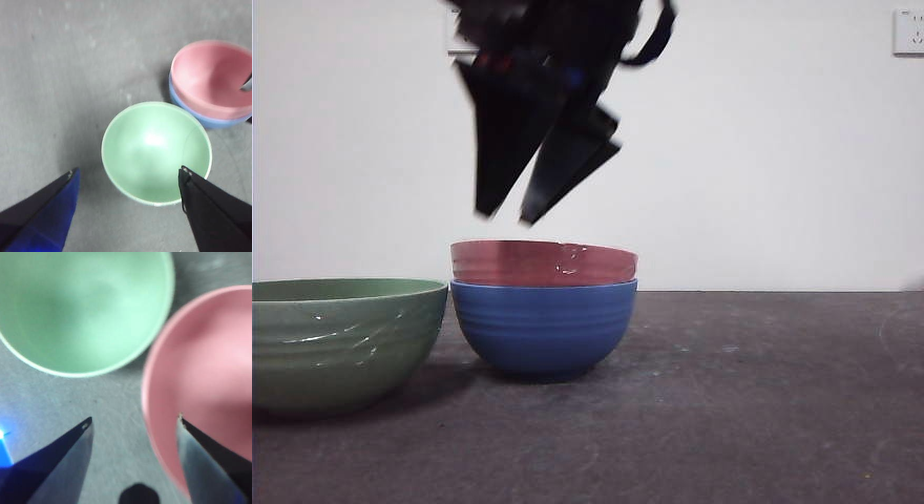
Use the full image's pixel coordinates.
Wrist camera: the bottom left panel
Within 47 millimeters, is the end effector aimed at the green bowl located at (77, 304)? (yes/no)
No.
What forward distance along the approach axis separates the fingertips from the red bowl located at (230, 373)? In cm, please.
Around 10.0 centimeters to go.
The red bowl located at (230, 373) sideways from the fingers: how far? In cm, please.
It's 9.3 centimeters to the right.
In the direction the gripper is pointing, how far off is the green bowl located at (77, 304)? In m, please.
The green bowl located at (77, 304): 0.144 meters.
